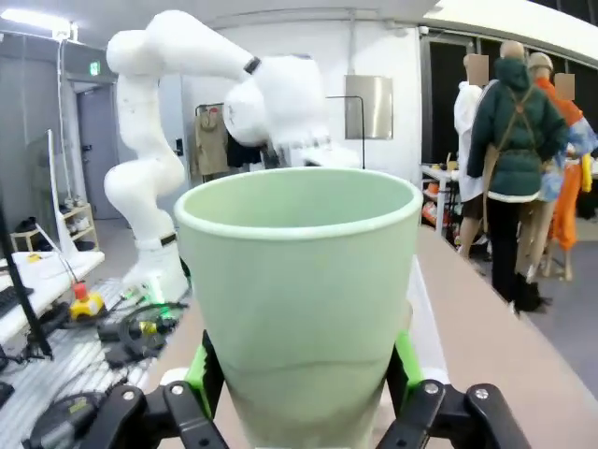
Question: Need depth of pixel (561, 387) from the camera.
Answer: The depth is 0.32 m.

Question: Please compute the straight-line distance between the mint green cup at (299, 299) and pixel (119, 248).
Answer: That's roughly 3.93 m.

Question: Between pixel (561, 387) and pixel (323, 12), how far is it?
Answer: Somewhere around 4.12 m.

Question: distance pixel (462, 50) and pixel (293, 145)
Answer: Just about 4.36 m.

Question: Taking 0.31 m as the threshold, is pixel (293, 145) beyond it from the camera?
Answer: Yes.

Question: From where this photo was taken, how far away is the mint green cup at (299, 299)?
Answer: The depth is 0.08 m.

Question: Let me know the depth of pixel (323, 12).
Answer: 3.35 m, roughly.

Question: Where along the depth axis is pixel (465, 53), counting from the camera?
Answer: Estimated at 3.55 m.

